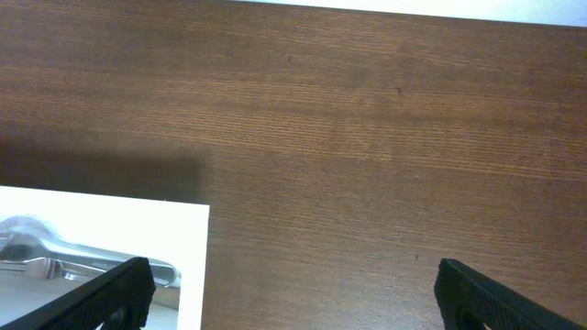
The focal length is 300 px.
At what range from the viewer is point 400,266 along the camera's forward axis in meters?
0.275

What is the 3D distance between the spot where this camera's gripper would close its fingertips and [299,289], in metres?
0.201

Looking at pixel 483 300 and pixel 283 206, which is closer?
pixel 483 300

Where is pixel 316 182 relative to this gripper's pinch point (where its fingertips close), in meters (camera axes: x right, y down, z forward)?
(0.025, -0.017, 0.191)

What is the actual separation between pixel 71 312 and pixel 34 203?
254 mm

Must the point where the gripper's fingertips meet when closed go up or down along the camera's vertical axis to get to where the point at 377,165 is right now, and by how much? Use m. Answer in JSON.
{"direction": "up", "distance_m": 0.033}

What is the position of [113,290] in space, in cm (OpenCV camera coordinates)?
(-4.5, 3.2, 7.5)

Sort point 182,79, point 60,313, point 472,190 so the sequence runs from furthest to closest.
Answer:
point 182,79 → point 472,190 → point 60,313

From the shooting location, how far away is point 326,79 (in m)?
0.294

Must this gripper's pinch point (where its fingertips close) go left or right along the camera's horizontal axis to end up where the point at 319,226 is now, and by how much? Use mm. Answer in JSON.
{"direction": "right", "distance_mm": 27}

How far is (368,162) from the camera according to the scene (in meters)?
0.285

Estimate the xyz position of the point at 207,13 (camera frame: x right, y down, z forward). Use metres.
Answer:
(-0.086, -0.156, 0.307)

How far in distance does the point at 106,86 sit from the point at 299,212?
23.7cm

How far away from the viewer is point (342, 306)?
10.80 inches

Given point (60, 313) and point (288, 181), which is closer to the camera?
point (60, 313)

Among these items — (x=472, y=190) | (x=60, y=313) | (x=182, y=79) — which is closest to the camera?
(x=60, y=313)

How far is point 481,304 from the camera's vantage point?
72 mm

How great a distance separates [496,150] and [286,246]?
0.717 ft

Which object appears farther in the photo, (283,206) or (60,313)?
(283,206)

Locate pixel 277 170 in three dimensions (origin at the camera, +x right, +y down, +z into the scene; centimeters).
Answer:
(-1.3, 0.7, 28.9)

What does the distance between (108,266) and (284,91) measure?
0.789 feet

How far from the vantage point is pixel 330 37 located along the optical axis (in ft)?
0.977

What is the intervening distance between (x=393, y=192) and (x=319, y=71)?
137 millimetres

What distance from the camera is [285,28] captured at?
0.301 m

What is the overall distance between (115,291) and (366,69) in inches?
10.95

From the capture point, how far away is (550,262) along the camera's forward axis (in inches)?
10.54

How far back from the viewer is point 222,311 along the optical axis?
280mm
